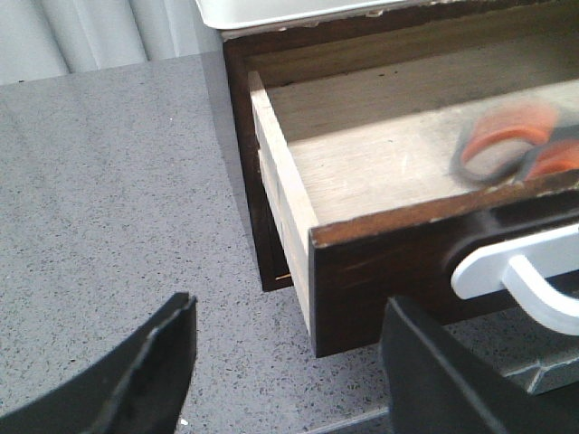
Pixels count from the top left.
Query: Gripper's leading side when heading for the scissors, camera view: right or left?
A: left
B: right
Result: B
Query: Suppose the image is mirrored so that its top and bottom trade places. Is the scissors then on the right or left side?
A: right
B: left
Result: A
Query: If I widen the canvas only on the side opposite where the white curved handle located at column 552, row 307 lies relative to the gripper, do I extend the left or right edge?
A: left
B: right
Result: A
